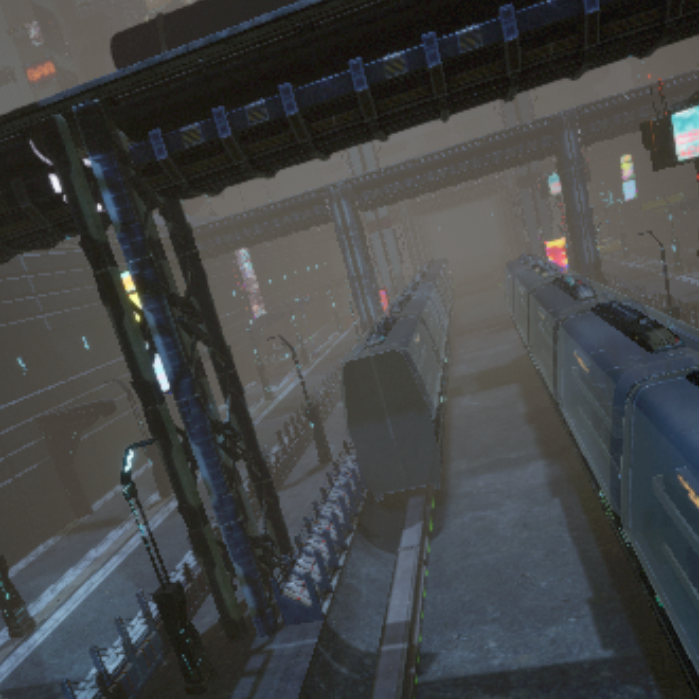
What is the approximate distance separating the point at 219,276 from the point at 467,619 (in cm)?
4469

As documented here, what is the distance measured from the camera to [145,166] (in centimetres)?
1443

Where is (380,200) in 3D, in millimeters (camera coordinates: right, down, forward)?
(1869, -8734, 43010)

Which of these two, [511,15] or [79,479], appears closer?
[511,15]

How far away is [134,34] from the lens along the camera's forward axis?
19.1 meters

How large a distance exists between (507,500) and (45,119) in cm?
1682

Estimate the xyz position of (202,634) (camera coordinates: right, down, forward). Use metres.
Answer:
(-3.75, 7.30, 16.39)

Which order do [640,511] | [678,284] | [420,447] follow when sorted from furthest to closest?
[678,284], [420,447], [640,511]

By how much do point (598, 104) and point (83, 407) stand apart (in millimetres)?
31723

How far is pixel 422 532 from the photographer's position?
20.0 m

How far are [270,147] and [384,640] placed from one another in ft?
35.2

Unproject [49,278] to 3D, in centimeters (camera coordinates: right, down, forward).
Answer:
(-1465, -322, 3395)

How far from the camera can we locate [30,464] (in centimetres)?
2872

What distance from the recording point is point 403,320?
1151 inches

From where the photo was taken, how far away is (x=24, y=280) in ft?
105

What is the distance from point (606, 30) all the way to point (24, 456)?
26136 mm

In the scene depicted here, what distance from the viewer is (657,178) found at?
71419 millimetres

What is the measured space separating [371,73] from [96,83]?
195 inches

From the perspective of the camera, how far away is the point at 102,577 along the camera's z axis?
2219cm

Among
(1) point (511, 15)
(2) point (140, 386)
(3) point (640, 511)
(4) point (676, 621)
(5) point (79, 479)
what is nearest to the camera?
(4) point (676, 621)

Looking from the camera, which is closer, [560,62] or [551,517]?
[560,62]

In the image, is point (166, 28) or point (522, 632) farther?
point (166, 28)

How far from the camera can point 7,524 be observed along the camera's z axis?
2654 centimetres
